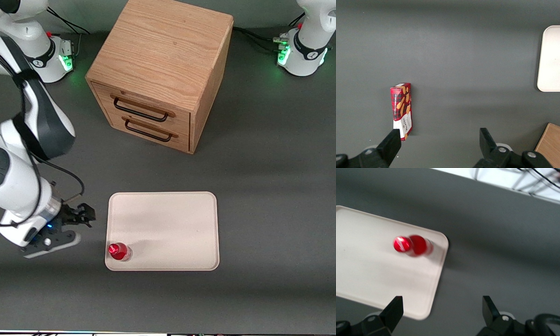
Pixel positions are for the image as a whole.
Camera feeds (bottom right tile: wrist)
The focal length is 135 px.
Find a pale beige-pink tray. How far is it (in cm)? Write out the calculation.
Location: (367, 273)
Edges: (371, 305), (394, 220)
Apparent size = sqrt((394 - 371)**2 + (305 - 220)**2) = 88 px
Physical size ~ 27.3 cm
Depth = focal length * physical size / apparent size = 135 * 27.3 / 88 = 41.9 cm
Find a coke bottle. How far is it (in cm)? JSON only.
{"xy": [411, 245], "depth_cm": 25.3}
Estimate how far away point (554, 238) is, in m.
0.400
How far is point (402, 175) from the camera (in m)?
0.411
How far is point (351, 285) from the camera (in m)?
0.414
